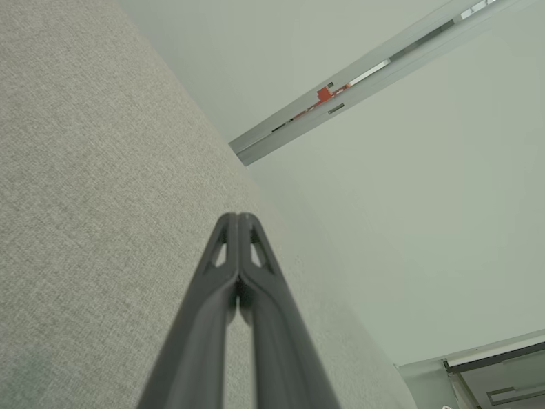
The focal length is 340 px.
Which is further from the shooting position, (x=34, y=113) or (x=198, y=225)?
(x=198, y=225)

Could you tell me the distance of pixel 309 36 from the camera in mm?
650

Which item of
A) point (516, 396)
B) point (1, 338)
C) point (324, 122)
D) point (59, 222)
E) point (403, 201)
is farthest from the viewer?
point (516, 396)

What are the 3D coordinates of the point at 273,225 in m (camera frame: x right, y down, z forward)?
(0.002, 0.027, 0.428)

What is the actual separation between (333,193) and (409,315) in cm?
52.2

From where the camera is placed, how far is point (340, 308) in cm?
50.5

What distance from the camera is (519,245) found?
3.007 ft

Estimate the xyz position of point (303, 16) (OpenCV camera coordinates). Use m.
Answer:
(0.057, -0.348, 0.630)

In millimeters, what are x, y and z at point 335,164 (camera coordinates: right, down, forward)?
(143, -92, 800)

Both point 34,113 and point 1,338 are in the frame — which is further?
point 34,113

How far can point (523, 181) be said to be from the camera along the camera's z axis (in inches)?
31.92

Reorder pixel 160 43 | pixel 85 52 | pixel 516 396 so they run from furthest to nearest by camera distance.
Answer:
1. pixel 516 396
2. pixel 160 43
3. pixel 85 52

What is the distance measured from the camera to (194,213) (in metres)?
0.278

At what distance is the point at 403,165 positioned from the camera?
0.796 meters

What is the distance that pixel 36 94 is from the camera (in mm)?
189

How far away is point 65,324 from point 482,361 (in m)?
5.125

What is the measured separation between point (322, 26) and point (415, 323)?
92.2cm

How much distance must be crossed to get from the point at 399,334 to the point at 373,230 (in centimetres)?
46.6

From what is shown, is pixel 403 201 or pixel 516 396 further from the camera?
pixel 516 396

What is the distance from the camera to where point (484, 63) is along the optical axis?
671 mm

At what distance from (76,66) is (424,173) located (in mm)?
752

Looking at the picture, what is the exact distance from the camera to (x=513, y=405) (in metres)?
4.235

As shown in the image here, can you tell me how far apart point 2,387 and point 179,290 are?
0.377 ft
